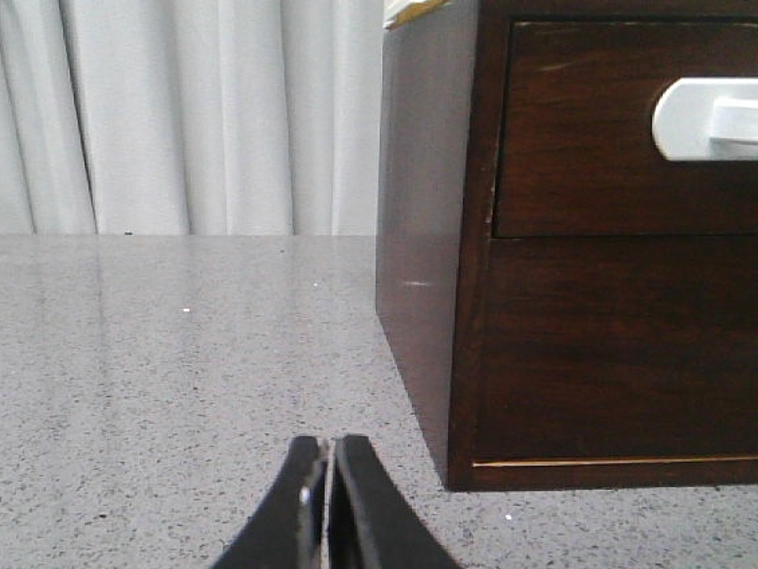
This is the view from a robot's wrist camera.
I want a half-size crop that includes the white handle near [705, 120]. Which half do I discard, right or left?
=> left
Would pulling the drawer near [597, 134] to the right bring it closer to the centre of the photo?
=> no
